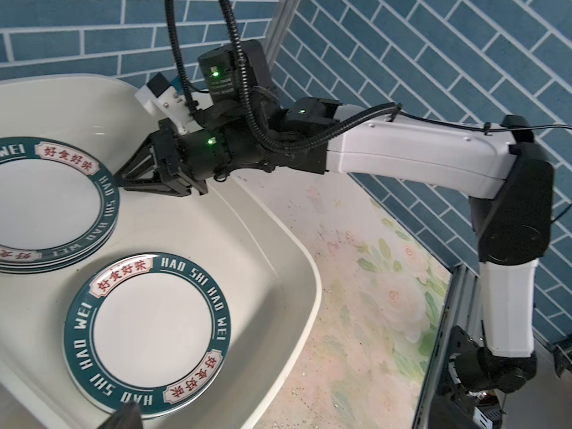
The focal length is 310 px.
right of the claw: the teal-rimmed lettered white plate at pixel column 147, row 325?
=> no
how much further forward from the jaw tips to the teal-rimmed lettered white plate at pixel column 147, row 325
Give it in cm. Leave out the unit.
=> 22.9
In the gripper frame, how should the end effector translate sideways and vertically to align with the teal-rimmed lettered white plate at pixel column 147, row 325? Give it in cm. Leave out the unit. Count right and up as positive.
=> -16.1, -17.0
